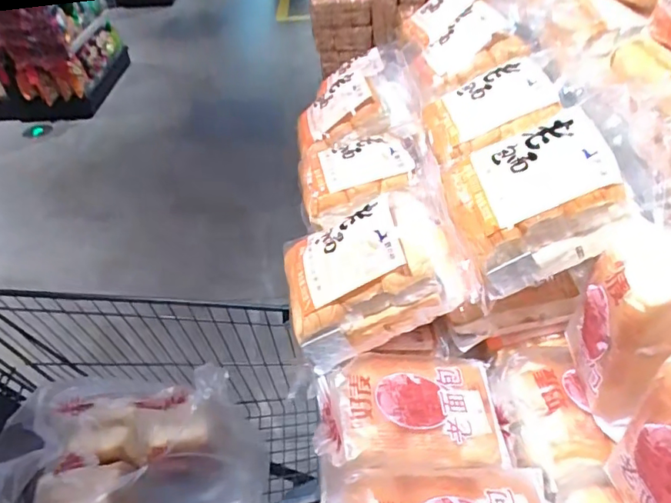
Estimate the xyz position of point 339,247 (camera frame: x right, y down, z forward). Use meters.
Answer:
(0.005, -0.005, 0.582)

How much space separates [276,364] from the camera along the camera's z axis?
103.3 centimetres

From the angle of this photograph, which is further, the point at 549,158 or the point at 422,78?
the point at 422,78

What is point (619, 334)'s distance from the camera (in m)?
0.46

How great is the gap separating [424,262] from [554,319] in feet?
0.64

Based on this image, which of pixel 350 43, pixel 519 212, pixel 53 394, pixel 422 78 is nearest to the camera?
pixel 519 212

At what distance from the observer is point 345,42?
4.472 feet

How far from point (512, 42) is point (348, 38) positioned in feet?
2.09

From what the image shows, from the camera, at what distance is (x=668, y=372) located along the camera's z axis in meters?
0.41

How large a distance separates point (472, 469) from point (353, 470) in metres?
0.12

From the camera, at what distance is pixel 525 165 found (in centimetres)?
53.7

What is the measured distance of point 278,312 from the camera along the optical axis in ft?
3.03

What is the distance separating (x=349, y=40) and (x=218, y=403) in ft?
3.21

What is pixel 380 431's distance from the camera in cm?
52.2

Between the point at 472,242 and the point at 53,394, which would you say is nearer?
the point at 472,242

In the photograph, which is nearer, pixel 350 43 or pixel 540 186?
pixel 540 186

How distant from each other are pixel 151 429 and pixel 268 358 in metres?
0.25

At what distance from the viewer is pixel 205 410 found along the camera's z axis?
0.93 meters

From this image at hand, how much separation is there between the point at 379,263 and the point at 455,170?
5.86 inches

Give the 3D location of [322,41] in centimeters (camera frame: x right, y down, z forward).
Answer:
(-3.2, -53.7, 130.8)

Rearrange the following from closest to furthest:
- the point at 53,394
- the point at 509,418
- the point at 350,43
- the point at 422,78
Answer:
the point at 509,418, the point at 422,78, the point at 53,394, the point at 350,43

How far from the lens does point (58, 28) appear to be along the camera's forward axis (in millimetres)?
2383

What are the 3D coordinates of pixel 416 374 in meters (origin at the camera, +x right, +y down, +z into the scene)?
(0.091, 0.139, 0.576)
